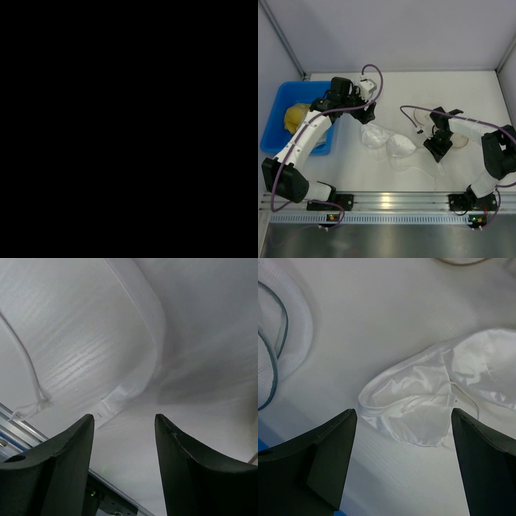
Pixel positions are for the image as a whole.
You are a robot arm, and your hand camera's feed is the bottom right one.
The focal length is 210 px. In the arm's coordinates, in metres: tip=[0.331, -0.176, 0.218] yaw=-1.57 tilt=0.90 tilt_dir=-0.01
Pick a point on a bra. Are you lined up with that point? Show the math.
Bra: pixel (463, 379)
Spot straight below the gripper: (403, 402)
Error right in the picture ≈ 0.092 m
Error up in the picture ≈ 0.035 m
Picture right, in the arm's axes = (cos(yaw), sin(yaw)) = (cos(-1.57), sin(-1.57)) = (0.001, -1.000)
Picture up, in the arm's axes = (-sin(yaw), cos(yaw)) = (1.000, 0.001)
Move = error right · picture right + error up · picture up = 0.092 · (0.001, -1.000) + 0.035 · (1.000, 0.001) = (0.035, -0.092) m
Goal = tip + move = (0.331, -0.176) + (0.035, -0.092) = (0.366, -0.268) m
Length of the move = √(0.035² + (-0.092)²) = 0.098 m
Lined up (within 0.02 m)? 0.098 ≥ 0.02, so no
